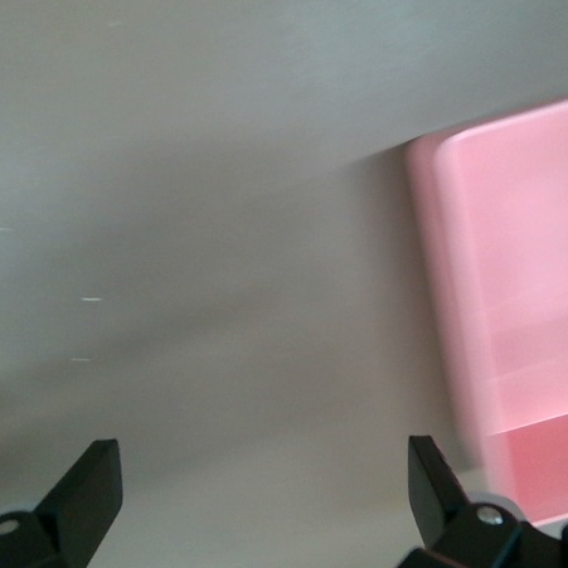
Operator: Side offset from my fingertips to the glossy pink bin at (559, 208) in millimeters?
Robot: 238 mm right
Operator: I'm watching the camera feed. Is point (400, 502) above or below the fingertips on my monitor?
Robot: below
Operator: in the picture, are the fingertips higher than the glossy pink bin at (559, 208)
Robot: no
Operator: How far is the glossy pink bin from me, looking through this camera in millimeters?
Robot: around 414 mm
